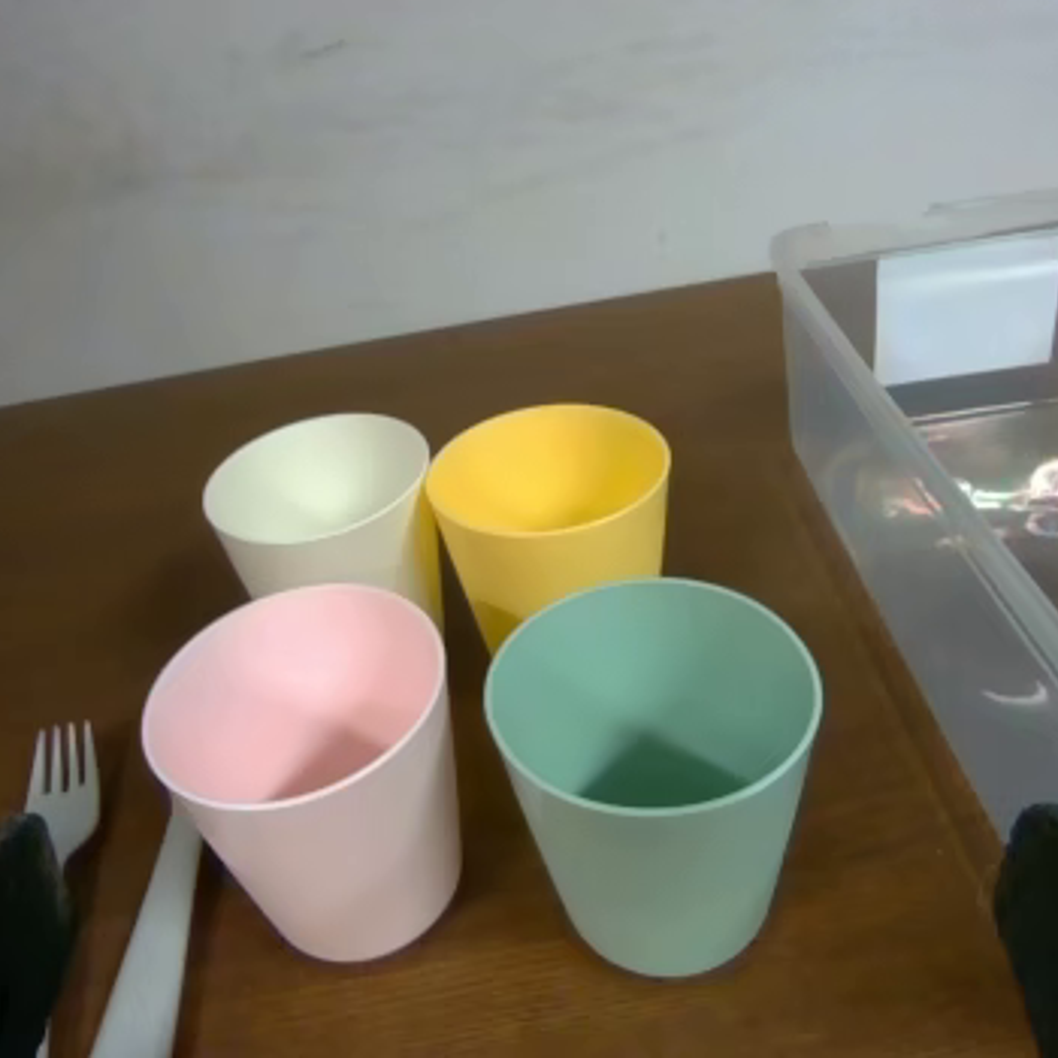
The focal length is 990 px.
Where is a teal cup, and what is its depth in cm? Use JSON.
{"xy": [654, 763], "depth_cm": 28.5}
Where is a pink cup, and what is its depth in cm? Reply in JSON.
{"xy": [309, 763], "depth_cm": 29.2}
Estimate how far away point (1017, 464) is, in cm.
42.3
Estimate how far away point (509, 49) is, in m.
0.536
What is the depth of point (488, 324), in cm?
61.0
